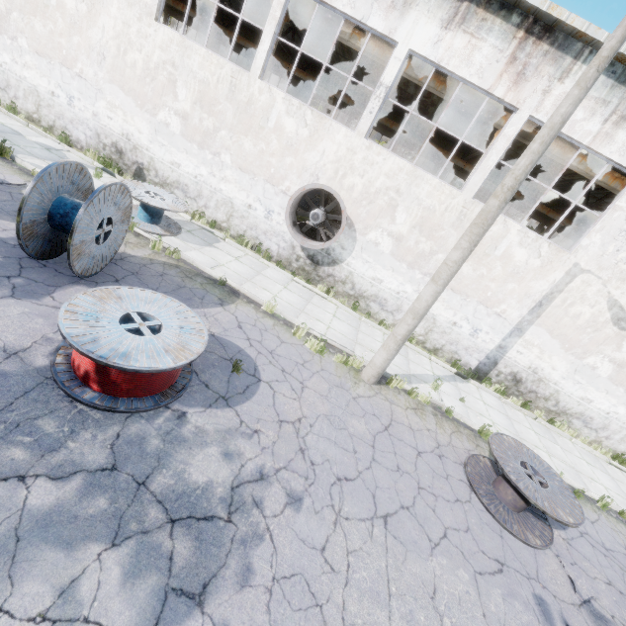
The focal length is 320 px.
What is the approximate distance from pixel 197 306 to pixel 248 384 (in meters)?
2.62

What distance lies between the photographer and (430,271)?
11.6 metres

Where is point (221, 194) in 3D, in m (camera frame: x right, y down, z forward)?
(-3.58, -4.61, 12.30)

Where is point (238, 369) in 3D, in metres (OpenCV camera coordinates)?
(-1.49, 1.14, 6.35)

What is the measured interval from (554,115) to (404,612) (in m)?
8.43

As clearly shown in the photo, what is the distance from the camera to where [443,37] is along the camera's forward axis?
364 inches

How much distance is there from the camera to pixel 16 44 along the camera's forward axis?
12.1 m

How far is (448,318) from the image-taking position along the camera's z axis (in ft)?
39.4

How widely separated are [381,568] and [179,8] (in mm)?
34600

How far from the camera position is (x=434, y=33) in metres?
9.26

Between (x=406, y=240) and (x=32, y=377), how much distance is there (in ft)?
35.0

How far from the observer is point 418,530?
532 cm

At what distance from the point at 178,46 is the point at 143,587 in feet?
47.5

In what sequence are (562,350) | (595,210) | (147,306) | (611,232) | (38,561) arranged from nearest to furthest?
1. (38,561)
2. (147,306)
3. (611,232)
4. (562,350)
5. (595,210)

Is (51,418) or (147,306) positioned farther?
(147,306)

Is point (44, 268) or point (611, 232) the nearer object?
point (44, 268)

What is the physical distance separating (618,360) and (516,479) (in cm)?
841

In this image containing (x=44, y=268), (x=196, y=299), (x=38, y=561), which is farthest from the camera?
(x=196, y=299)

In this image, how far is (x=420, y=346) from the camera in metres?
12.1

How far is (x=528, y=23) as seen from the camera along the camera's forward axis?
876 centimetres

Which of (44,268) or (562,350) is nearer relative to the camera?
(44,268)

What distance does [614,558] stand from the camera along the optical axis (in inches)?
284

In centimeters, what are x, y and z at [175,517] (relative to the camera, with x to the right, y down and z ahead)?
(-166, 248, 382)
